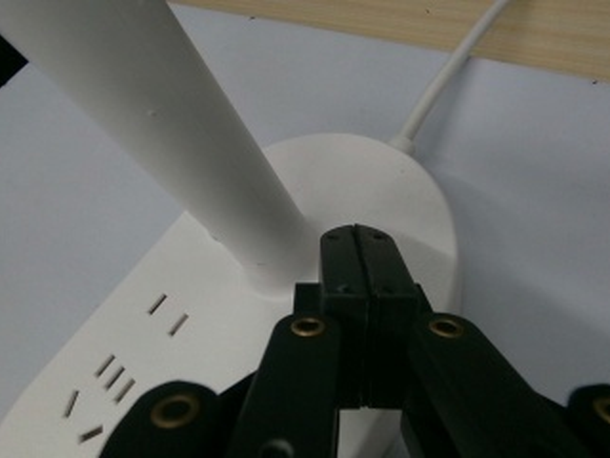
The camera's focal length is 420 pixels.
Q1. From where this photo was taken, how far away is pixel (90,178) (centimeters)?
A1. ~24.2 centimeters

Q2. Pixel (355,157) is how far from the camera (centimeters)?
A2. ~13.9 centimeters

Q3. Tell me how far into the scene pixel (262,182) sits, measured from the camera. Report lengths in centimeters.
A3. ~9.5 centimeters

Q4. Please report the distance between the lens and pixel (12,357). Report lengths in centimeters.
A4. ~19.2 centimeters

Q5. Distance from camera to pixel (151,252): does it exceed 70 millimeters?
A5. yep

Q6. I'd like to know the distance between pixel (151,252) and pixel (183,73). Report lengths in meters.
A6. ~0.094 meters

